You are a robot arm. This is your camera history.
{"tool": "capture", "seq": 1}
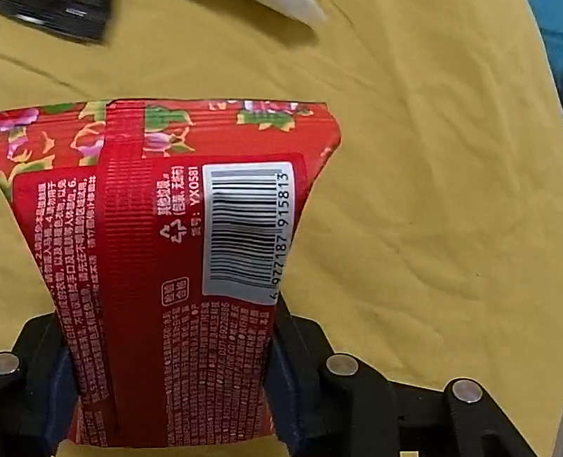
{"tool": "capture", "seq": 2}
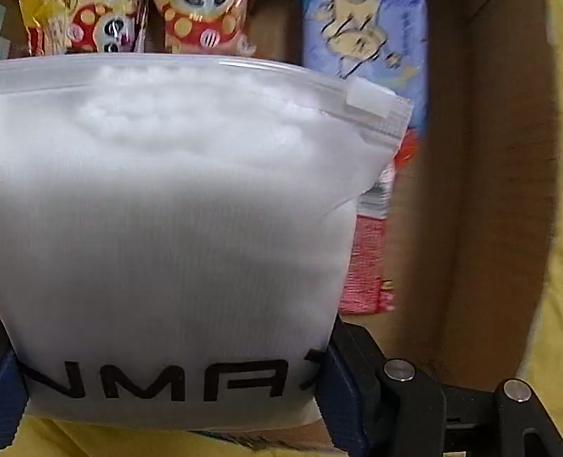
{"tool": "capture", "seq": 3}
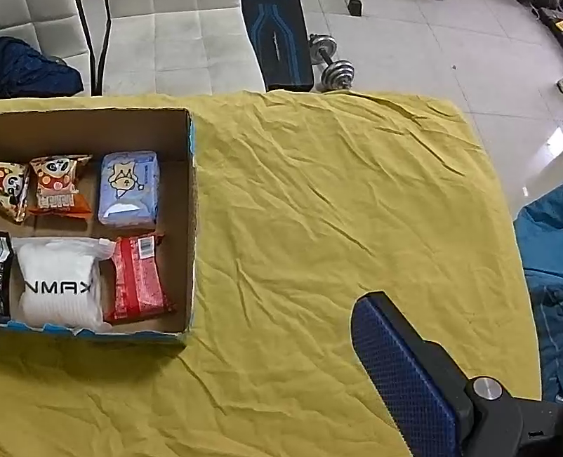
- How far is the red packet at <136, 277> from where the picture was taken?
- It's roughly 45.6cm from the lens.
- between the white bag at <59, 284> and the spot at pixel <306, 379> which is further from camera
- The spot at pixel <306, 379> is more distant.
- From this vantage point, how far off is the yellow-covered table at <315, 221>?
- Somewhere near 56.9cm.
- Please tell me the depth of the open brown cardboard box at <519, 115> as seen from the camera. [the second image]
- Approximately 18.3cm.
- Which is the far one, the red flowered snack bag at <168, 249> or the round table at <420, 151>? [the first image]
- The round table.
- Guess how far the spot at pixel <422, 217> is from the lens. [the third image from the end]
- It's 19.9cm away.
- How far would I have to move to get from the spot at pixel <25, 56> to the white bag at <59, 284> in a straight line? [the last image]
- Straight line: 77.8cm.
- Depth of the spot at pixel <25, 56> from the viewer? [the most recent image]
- Somewhere near 87.4cm.
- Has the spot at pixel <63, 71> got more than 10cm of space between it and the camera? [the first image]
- Yes.
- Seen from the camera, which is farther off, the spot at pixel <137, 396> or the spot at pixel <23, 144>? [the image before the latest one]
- Probably the spot at pixel <137, 396>.
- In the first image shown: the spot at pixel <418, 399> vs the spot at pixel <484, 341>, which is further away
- The spot at pixel <484, 341>, by depth.
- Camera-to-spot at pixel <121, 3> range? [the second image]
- Around 24.3cm.
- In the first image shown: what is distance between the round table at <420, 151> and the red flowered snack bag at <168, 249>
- Roughly 15.1cm in a straight line.
